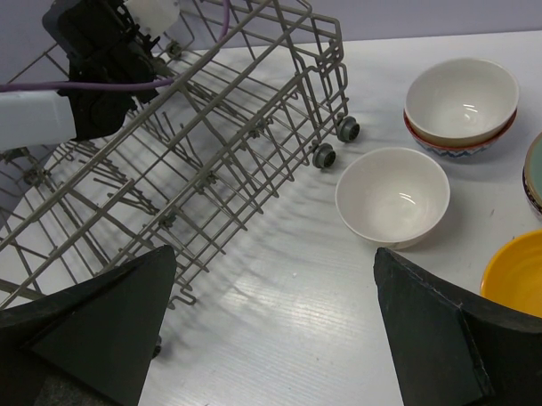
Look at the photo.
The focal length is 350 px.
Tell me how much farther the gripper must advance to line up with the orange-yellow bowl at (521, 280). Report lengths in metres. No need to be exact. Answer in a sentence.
Along the tool axis, the orange-yellow bowl sits beyond the tool tip by 0.06 meters.
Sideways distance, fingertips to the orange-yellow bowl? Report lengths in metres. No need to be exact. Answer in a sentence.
Compared with the fingertips, the orange-yellow bowl sits off to the side by 0.21 meters to the right.
